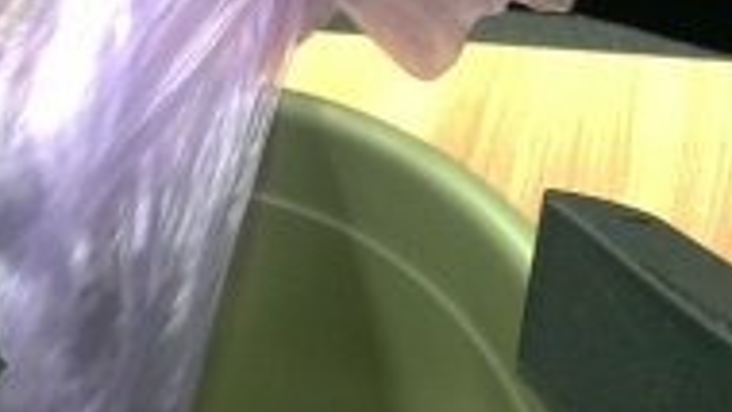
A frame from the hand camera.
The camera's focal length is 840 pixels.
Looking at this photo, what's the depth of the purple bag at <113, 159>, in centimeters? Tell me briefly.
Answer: About 16.7 cm from the camera.
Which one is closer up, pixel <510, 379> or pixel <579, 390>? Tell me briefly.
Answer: Pixel <579, 390>, it seems.
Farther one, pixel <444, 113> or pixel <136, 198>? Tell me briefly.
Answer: Probably pixel <444, 113>.
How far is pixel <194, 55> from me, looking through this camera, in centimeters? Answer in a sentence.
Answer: It's about 17.2 cm away.
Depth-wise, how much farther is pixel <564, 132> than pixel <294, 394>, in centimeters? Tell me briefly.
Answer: Roughly 23.2 cm.
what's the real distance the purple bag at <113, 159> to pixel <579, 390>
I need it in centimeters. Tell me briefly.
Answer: Around 10.8 cm.
